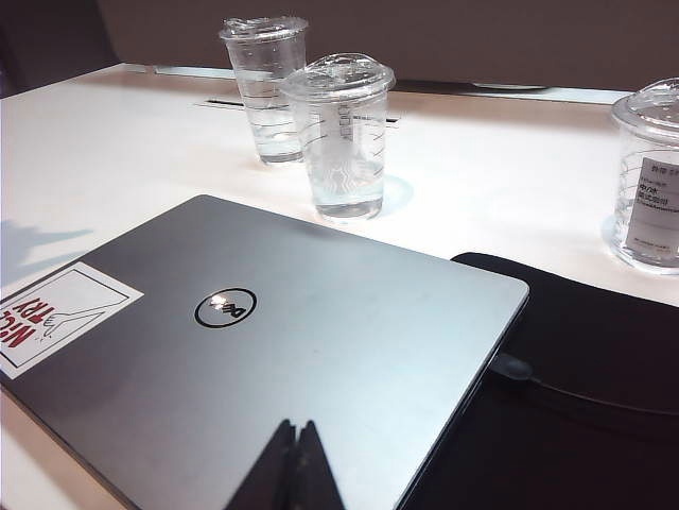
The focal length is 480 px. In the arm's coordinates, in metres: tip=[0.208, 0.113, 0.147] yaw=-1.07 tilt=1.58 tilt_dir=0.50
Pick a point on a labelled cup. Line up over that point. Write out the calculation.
Labelled cup: pixel (644, 239)
Spot straight below the gripper: below the picture
Offset right in the picture ≈ 0.201 m
Offset up in the picture ≈ 0.230 m
Picture right, in the arm's axes = (cos(yaw), sin(yaw)) = (cos(-1.07), sin(-1.07)) = (0.480, -0.877)
Picture up, in the arm's axes = (-sin(yaw), cos(yaw)) = (0.877, 0.480)
Move = offset right * picture right + offset up * picture up = 0.201 * (0.480, -0.877) + 0.230 * (0.877, 0.480) = (0.298, -0.066) m
Target = tip + move = (0.208, 0.113) + (0.298, -0.066) = (0.506, 0.047) m
Length of the move = sqrt(0.298^2 + (-0.066)^2) = 0.305 m
Lined up already (within 0.02 m)? 0.305 >= 0.02, so no
